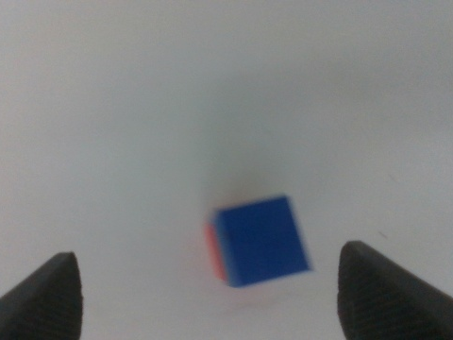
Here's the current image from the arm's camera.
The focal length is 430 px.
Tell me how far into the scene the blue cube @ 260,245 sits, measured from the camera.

26.4 cm.

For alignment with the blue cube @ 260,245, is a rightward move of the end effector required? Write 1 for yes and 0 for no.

1

